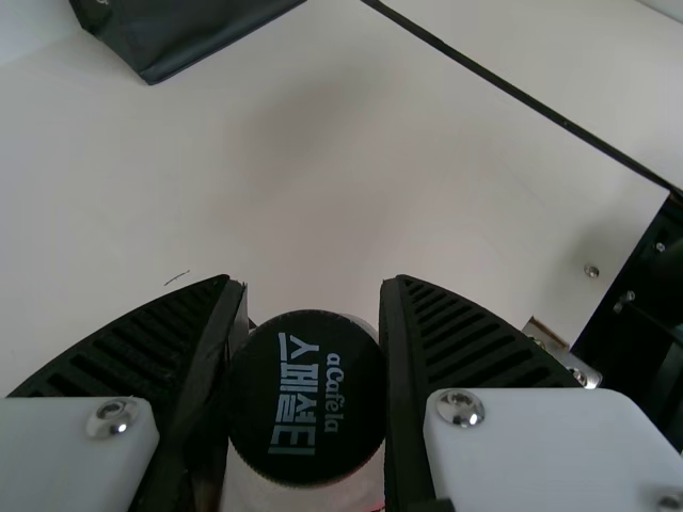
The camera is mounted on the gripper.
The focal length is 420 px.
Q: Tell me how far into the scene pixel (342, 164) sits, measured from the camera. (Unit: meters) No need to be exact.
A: 0.41 meters
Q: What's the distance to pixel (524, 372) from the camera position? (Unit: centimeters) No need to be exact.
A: 8 centimeters
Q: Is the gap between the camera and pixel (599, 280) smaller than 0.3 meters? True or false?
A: false
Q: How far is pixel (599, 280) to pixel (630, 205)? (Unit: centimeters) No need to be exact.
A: 10 centimeters
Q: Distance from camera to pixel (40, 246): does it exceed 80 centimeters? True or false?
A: false
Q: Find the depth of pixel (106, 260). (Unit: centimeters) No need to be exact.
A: 34 centimeters
